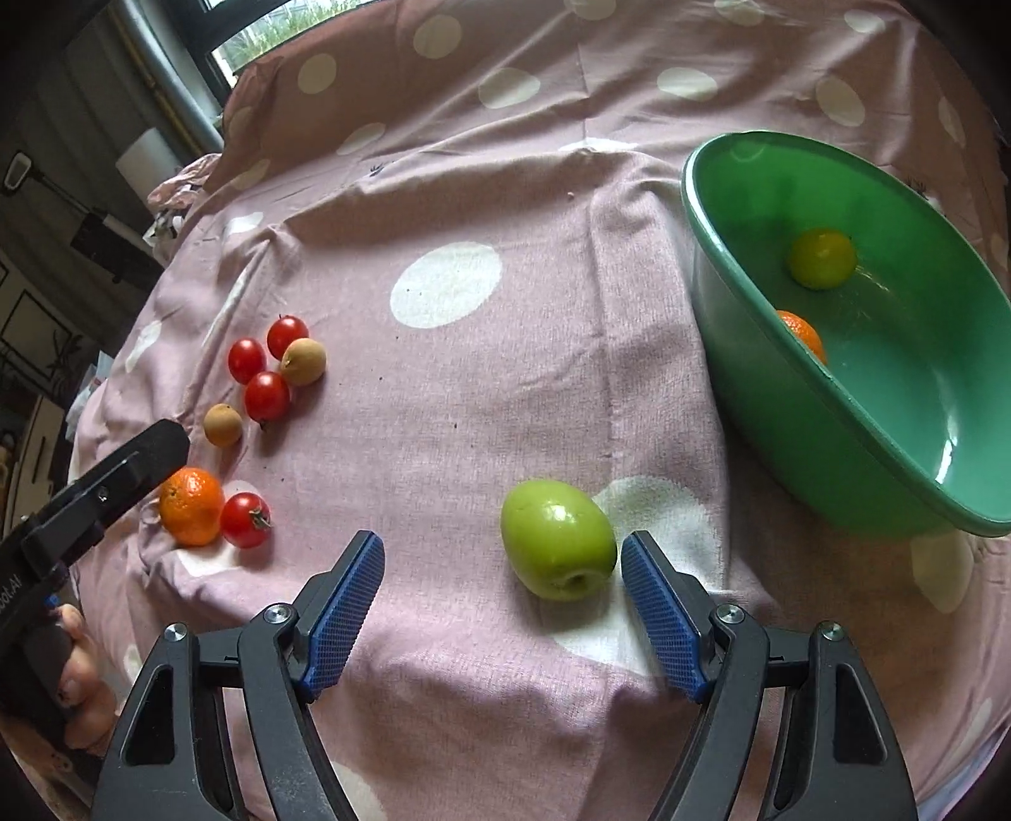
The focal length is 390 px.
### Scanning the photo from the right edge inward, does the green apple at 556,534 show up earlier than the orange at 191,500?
Yes.

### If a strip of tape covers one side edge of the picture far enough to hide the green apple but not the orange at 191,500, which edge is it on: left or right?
Right.

